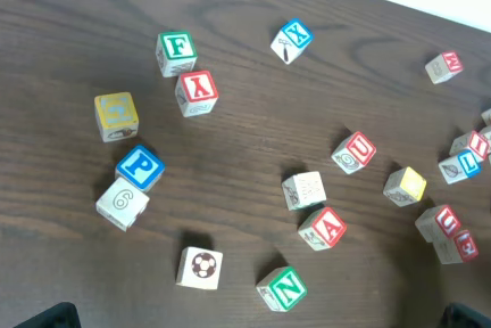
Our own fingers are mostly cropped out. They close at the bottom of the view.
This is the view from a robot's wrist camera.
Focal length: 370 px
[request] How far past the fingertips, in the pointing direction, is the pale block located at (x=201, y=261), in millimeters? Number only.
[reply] 178
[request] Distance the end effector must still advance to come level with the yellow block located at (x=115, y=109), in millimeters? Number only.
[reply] 240
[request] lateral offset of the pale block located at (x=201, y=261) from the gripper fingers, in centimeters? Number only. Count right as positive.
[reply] -4.5
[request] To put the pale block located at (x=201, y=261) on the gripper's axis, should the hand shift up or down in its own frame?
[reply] down
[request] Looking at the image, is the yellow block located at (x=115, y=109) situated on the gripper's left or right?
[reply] left
